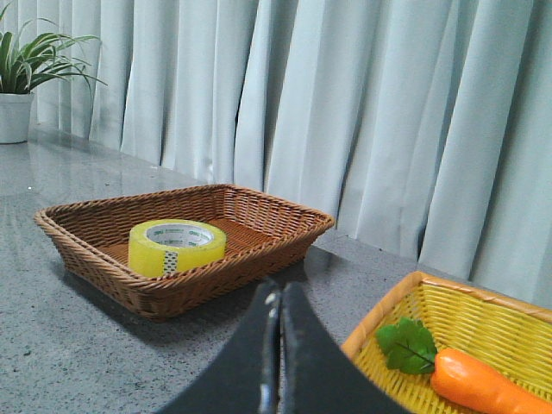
need distance the spot at pixel (x=277, y=90) to the spot at pixel (x=222, y=397)
[cm]
Answer:
I'd say 80.1 cm.
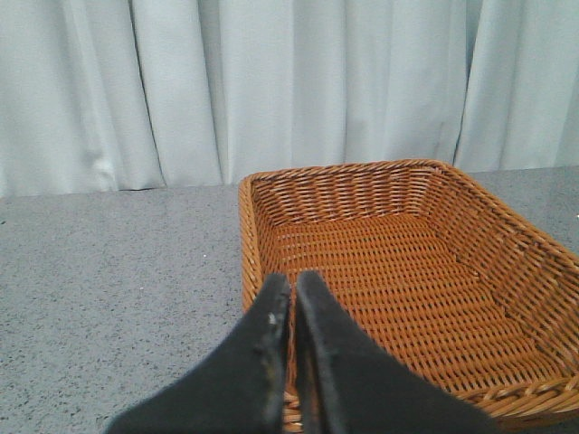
need distance the spot at pixel (x=142, y=334) to the spot at pixel (x=498, y=324)
[cm]
Answer:
I'd say 27.8 cm.
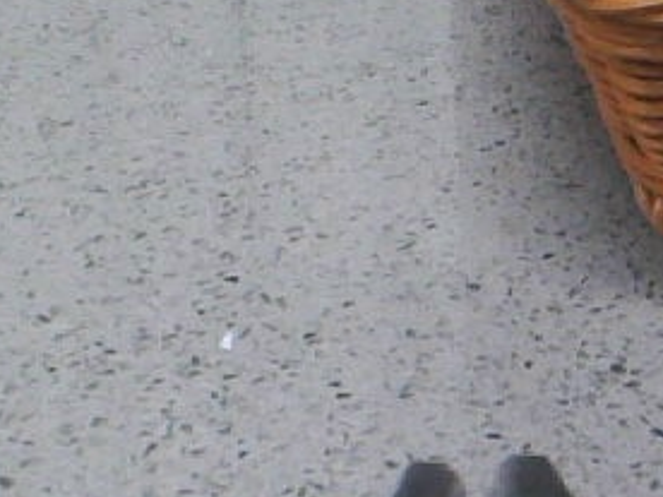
need distance the spot at pixel (x=142, y=111) to the spot at pixel (x=387, y=258)
[cm]
Answer:
I'd say 8.3 cm.
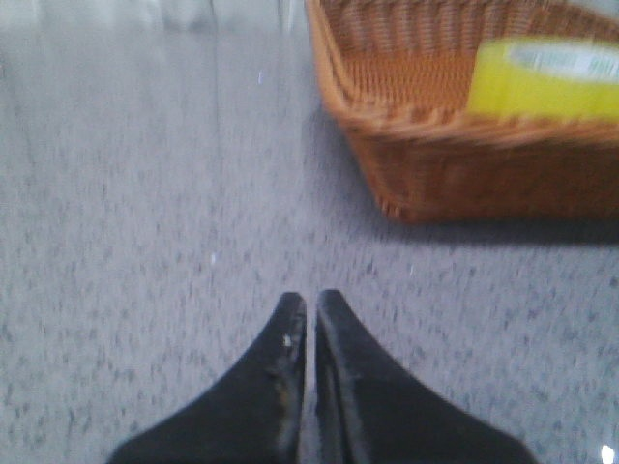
need distance the spot at pixel (x=371, y=316) to the spot at pixel (x=362, y=161)
[cm]
Answer:
I'd say 7.2 cm.
